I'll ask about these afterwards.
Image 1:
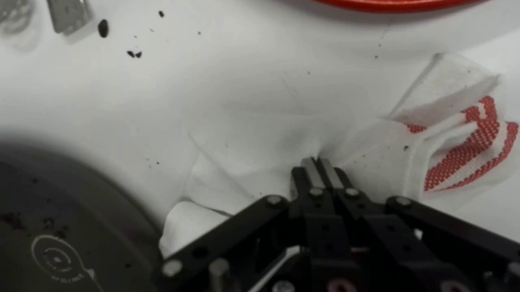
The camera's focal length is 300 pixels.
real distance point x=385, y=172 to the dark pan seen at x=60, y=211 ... 282 mm
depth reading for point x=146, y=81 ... 212 mm
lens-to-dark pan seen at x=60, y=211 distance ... 277 mm
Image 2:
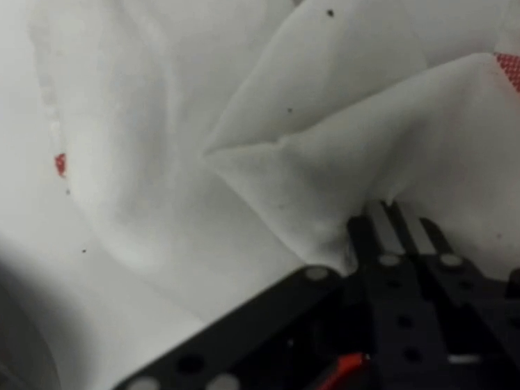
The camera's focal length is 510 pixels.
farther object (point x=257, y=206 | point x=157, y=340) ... Point x=157, y=340
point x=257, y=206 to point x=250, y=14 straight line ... 62 mm
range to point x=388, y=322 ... 98 mm
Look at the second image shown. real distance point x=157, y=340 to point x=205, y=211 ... 163 mm
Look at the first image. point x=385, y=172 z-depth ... 158 mm
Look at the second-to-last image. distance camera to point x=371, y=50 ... 177 mm
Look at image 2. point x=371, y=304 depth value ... 107 mm
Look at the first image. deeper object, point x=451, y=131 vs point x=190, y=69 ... Point x=190, y=69
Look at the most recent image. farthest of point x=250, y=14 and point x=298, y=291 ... Point x=250, y=14
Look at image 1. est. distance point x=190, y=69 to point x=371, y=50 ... 117 mm
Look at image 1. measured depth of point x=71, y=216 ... 277 mm
